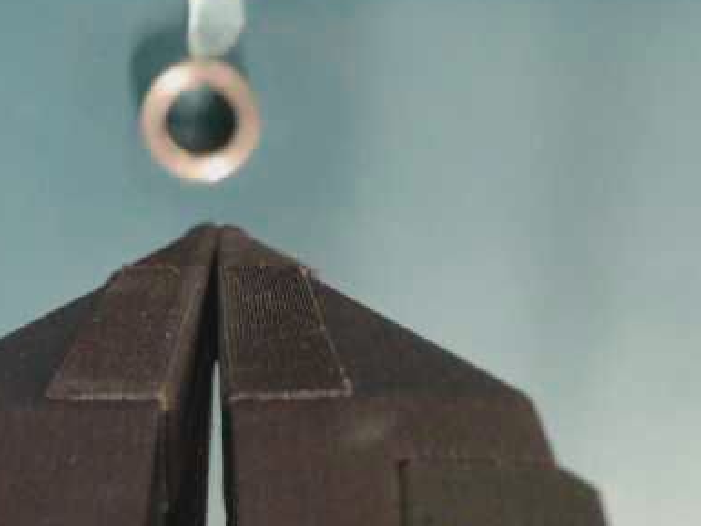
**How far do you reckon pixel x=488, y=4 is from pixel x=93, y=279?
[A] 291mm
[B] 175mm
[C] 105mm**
C

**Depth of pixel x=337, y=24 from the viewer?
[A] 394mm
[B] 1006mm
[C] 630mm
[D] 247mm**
D

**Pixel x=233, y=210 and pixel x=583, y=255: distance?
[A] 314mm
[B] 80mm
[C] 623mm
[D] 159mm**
B

